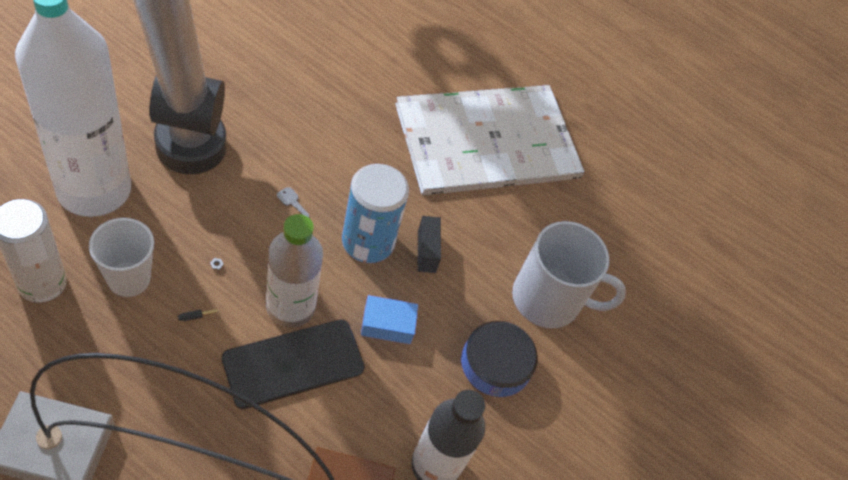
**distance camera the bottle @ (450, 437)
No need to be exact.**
87 cm

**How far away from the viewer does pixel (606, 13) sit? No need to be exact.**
143 cm

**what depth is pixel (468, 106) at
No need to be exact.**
126 cm

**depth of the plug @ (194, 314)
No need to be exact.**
103 cm

